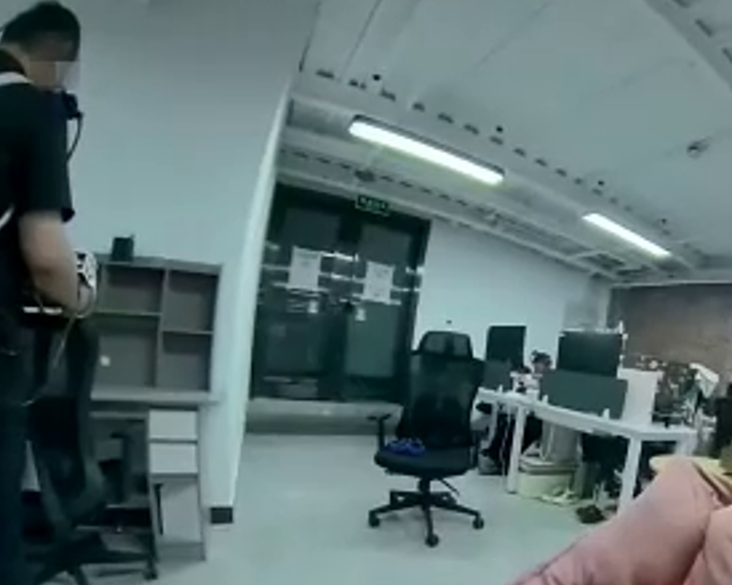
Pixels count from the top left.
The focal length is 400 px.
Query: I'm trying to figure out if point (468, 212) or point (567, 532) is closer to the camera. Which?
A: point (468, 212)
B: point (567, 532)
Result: B
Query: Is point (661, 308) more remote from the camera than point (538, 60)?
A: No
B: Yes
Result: B
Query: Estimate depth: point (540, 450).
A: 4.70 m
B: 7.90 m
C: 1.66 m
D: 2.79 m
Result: D
